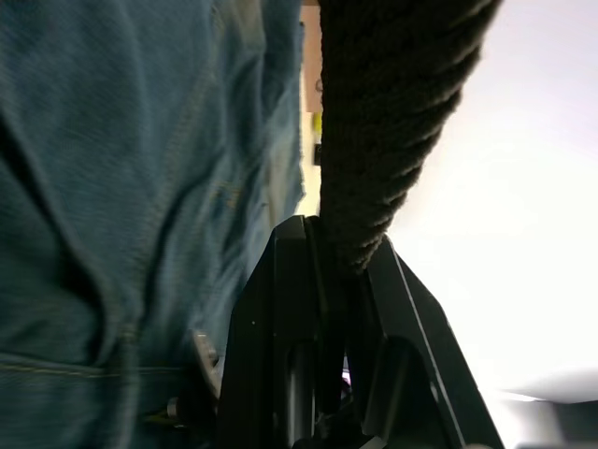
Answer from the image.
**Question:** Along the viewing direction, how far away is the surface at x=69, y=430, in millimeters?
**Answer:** 132

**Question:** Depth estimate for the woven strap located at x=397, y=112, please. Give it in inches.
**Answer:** 2.1

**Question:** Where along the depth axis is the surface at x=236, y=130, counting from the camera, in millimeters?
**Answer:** 248

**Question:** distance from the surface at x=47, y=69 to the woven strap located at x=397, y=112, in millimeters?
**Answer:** 109

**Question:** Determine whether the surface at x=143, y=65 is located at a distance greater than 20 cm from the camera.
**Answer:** No.

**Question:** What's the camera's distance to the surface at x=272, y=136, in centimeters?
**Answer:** 34.3

